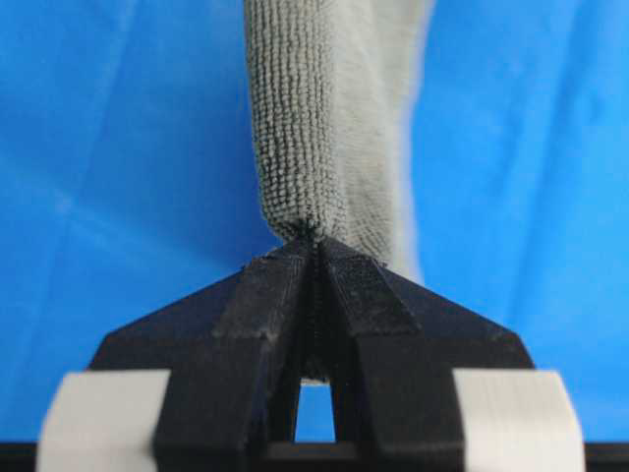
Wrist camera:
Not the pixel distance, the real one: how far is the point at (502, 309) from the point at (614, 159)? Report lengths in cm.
12.1 cm

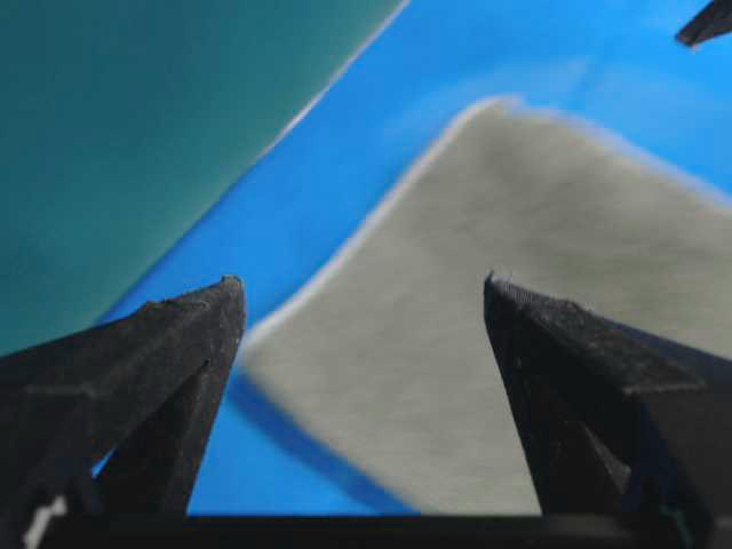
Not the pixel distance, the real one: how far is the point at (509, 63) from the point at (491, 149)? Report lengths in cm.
8.8 cm

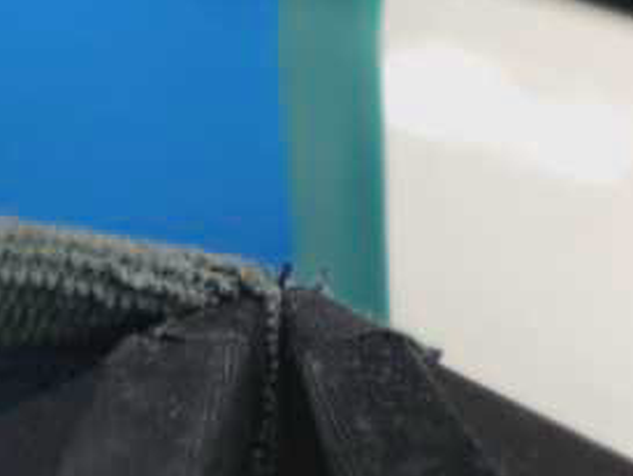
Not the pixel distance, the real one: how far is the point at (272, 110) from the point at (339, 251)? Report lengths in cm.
4.6 cm

